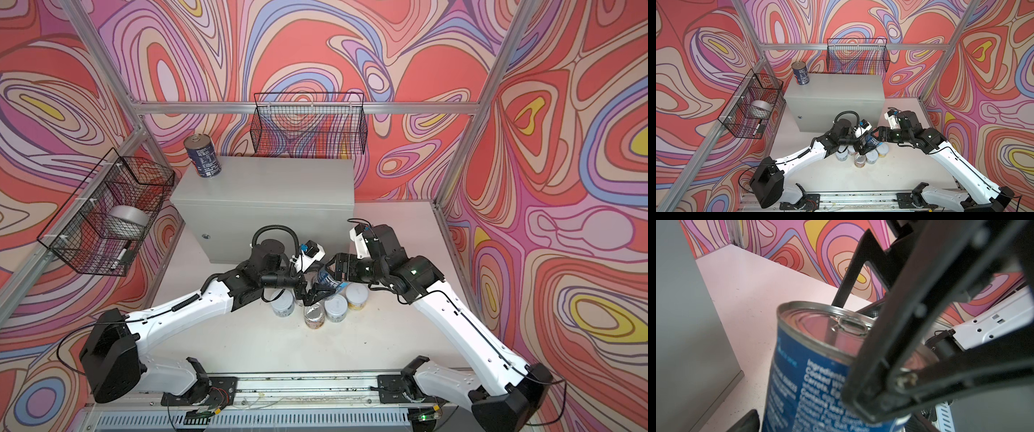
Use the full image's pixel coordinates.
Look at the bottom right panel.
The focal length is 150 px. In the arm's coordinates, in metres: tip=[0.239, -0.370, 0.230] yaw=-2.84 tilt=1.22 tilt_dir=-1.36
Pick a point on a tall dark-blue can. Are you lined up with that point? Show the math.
Tall dark-blue can: at (814, 399)
Where the gripper would land if lowered vertically: (831, 420)
Gap right in the image ~ -0.018 m
Gap up in the image ~ -0.006 m, ignoring height (the point only appears above the landing spot because of the viewpoint)
Image right, in the arm's axes = (cos(yaw), sin(yaw)) = (cos(-2.84), sin(-2.84)) = (-0.955, -0.297)
Image up, in the arm's axes = (-sin(yaw), cos(yaw)) = (0.297, -0.955)
Move = gap right * image right + gap up * image up = -0.018 * (-0.955, -0.297) + (-0.006) * (0.297, -0.955) = (0.015, 0.011) m
Target = tip + move = (0.239, -0.370) + (0.015, 0.011) = (0.254, -0.359) m
Distance to move = sqrt(0.015**2 + 0.011**2) = 0.019 m
Lined up (within 0.02 m)? 0.019 < 0.02, so yes
